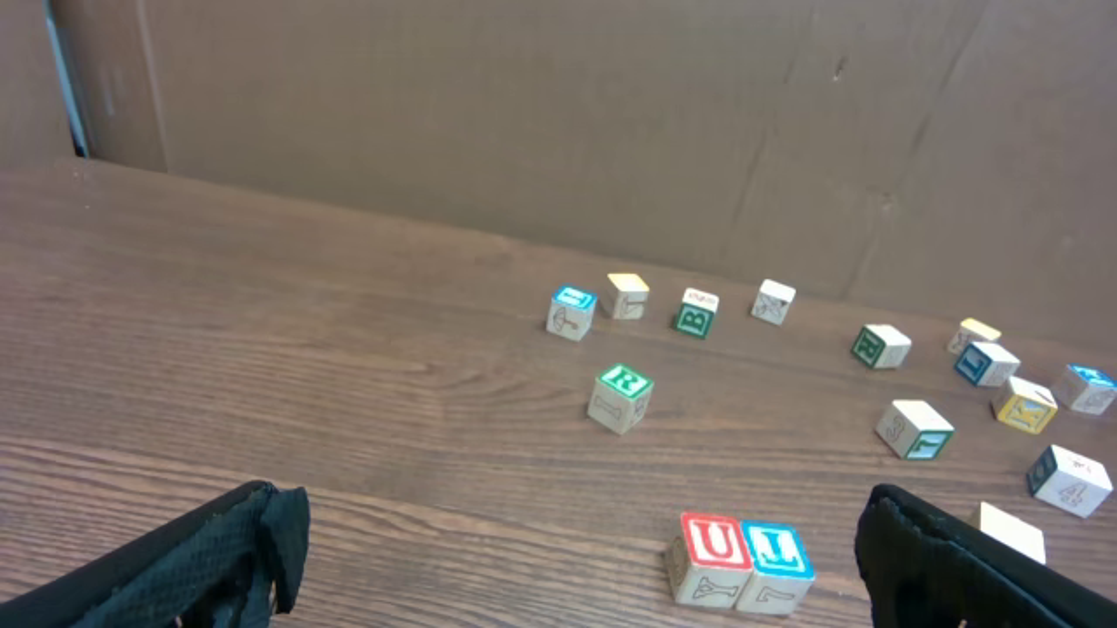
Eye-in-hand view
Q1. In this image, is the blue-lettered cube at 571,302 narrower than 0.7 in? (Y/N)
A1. N.

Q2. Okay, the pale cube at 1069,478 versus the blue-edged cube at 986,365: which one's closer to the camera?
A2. pale cube

